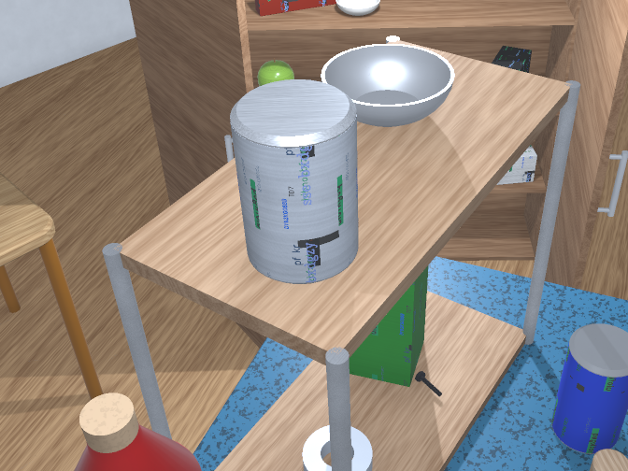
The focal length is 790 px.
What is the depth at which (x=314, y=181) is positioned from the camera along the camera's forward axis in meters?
0.45

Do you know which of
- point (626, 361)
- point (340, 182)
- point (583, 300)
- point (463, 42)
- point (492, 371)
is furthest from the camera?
point (463, 42)

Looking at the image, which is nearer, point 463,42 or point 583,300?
point 583,300

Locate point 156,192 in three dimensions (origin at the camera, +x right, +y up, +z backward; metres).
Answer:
(-0.444, 0.123, -2.254)

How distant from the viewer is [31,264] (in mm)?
2033

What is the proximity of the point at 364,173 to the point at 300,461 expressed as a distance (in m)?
0.32

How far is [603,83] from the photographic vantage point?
1.26m

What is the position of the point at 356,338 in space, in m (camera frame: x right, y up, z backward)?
(0.025, -0.062, -0.472)

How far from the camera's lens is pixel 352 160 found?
0.47 meters

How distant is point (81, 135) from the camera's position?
2.51 m

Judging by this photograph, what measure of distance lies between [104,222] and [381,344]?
149.6cm

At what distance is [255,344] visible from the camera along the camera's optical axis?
70.01 inches

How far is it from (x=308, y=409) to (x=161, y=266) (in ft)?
1.13

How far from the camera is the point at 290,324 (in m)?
0.48

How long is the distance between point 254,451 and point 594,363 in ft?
1.10

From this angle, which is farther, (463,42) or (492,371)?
(463,42)

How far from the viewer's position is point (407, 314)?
0.77m
